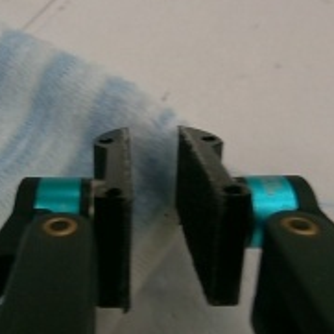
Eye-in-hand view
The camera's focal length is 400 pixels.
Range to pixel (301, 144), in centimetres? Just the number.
12.6
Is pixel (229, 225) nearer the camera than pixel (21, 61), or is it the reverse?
pixel (229, 225)
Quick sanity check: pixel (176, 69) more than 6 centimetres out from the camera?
yes
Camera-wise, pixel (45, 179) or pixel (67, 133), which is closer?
pixel (45, 179)
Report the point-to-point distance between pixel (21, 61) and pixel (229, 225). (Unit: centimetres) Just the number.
7.4
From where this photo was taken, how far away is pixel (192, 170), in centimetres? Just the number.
8.4
